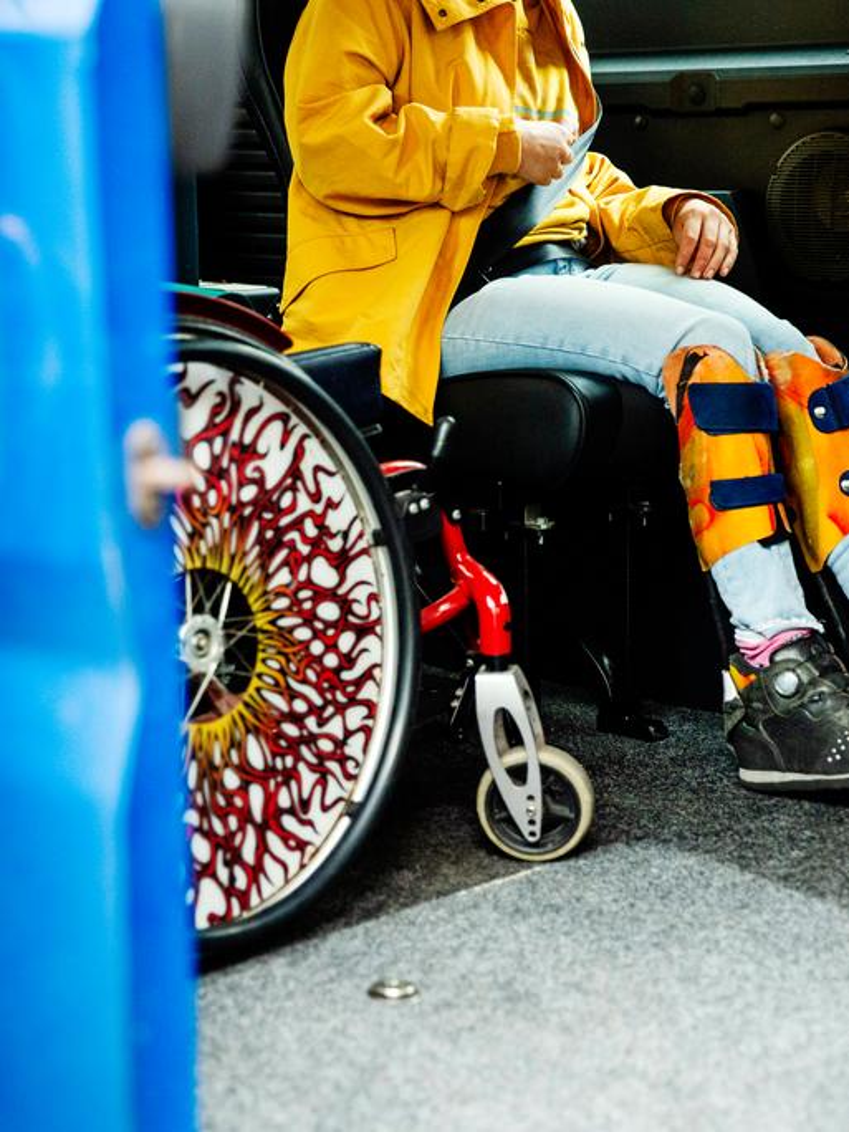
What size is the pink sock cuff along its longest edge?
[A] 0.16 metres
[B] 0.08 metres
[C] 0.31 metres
[B]
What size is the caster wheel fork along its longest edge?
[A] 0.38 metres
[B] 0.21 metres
[B]
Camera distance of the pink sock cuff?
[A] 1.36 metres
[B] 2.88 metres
[B]
